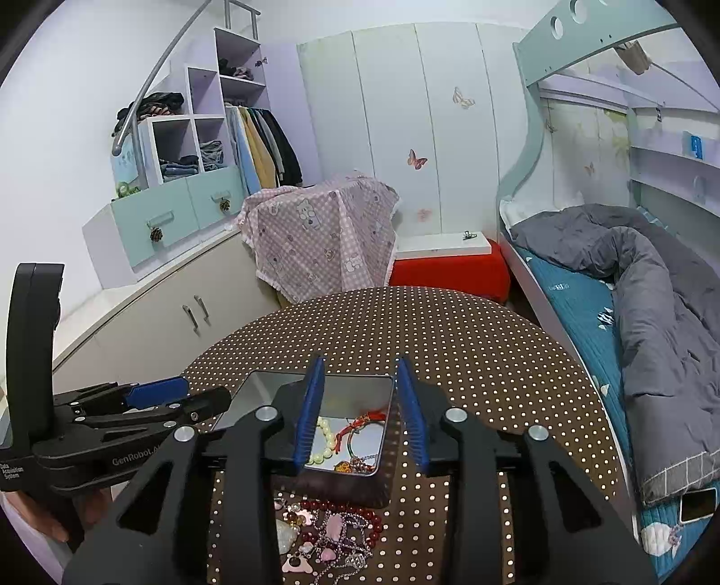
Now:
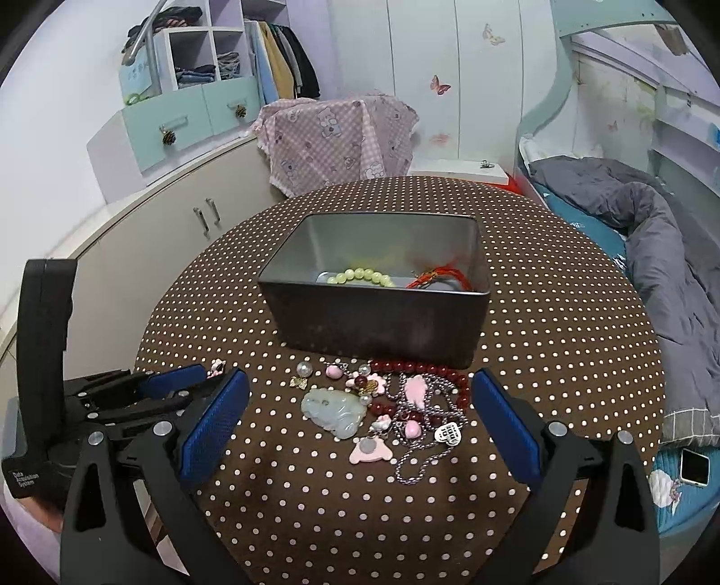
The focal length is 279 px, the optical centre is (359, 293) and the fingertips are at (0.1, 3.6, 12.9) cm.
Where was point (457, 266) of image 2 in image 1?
[385, 412]
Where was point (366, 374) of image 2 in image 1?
[296, 510]
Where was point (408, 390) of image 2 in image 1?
[328, 526]
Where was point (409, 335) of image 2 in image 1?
[336, 483]
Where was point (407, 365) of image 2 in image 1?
[331, 505]
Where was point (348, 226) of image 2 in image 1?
[288, 380]
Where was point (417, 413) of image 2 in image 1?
[332, 544]
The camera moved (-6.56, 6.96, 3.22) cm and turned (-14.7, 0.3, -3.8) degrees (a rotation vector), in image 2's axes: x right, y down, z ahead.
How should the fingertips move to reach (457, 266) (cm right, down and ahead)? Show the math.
Same point in image 1: (385, 412)
Lens distortion: small
Corrected for the turn = (385, 412) rotated by (14.7, -0.3, 3.8) degrees = (377, 335)
Parallax in x = 377 - 457 = -80 px
Pixels from centre = 377 - 359 = 18 px
Depth = (focal length · move right - pixels from centre · move ahead) / parallax = (279 · (-6.56) - 18 · 3.22) / (-80) = (-1830.24 - 57.96) / (-80) = -1888.2 / (-80) = 23.6 cm
Right of the camera ≈ 8.8 cm
Down from the camera ≈ -2.4 cm
From the fingertips = (right, down, depth) - fingertips = (8.8, -2.4, 23.6) - (0.1, 3.6, 12.9) = (8.7, -6.0, 10.7) cm
Would the fingertips close on that exact spot? no
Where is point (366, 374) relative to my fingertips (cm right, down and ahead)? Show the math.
Same point in image 1: (296, 510)
Lens distortion: too large to triangulate
Estimated depth ≈ 17.5 cm
Right of the camera = (x - centre x) · depth / focal length = (366 - 359) · 17.5 / 279 = 0.4 cm
Down from the camera = (y - centre y) · depth / focal length = (374 - 293) · 17.5 / 279 = 5.1 cm
From the fingertips = (right, down, depth) - fingertips = (0.4, 5.1, 17.5) - (0.1, 3.6, 12.9) = (0.3, 1.5, 4.6) cm
Would the fingertips close on that exact spot? no
